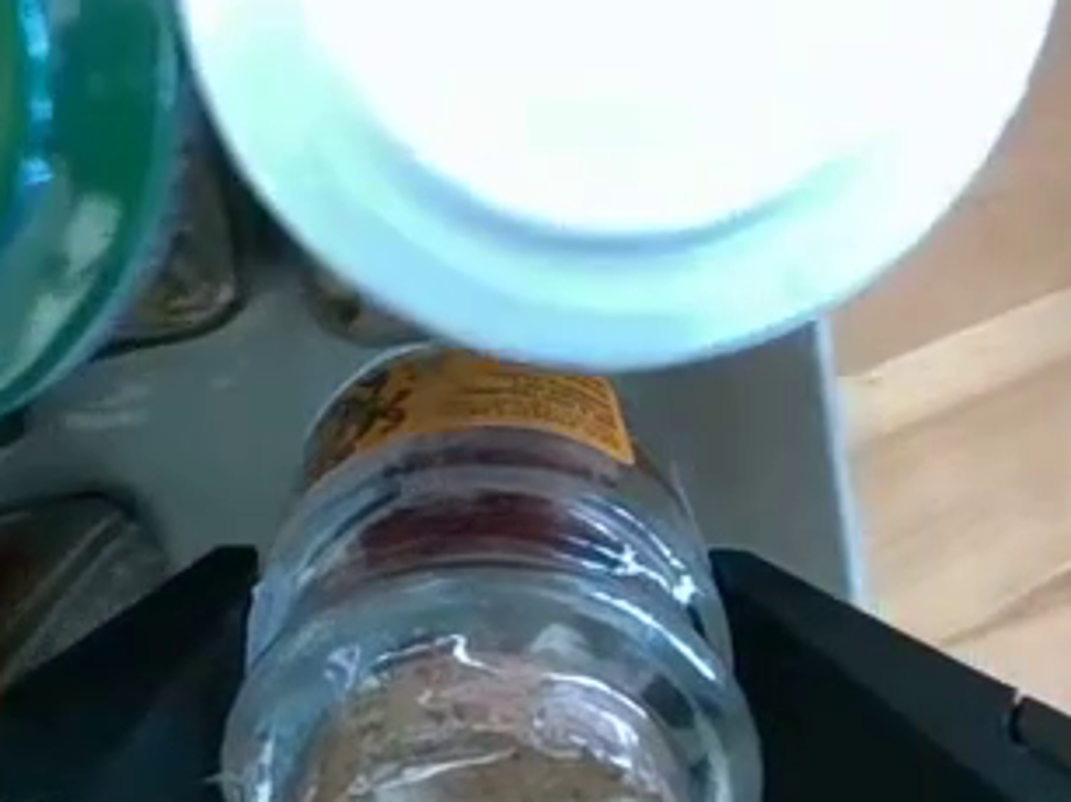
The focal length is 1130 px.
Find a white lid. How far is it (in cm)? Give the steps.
Pixel: (619, 8)
Edges: (197, 66), (1030, 66)
Size in pixels = 1030 - 197 = 833 px
True size: about 4.4 cm
Depth = focal length * true size / size in pixels = 1130 * 4.4 / 833 = 6.0 cm
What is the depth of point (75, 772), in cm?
6.3
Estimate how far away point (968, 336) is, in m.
0.17
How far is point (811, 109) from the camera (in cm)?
5.7
